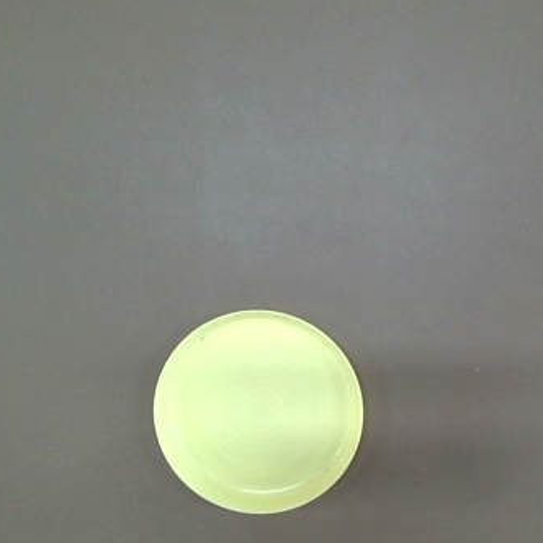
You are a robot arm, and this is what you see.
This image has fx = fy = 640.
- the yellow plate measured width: 18.7 cm
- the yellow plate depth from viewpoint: 57.7 cm
